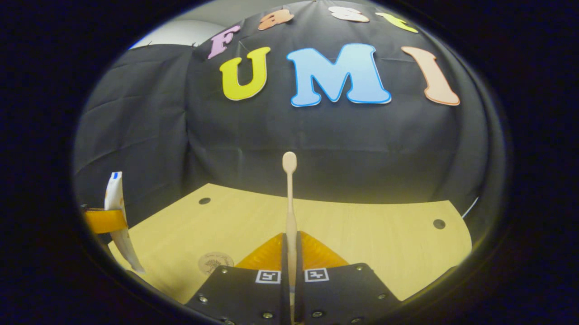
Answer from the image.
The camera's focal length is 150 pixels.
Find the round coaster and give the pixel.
x=215, y=261

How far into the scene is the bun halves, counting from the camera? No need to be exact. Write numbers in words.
No bun halves in this image.

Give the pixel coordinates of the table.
x=385, y=239

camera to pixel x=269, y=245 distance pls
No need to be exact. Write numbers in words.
Eleven centimetres.

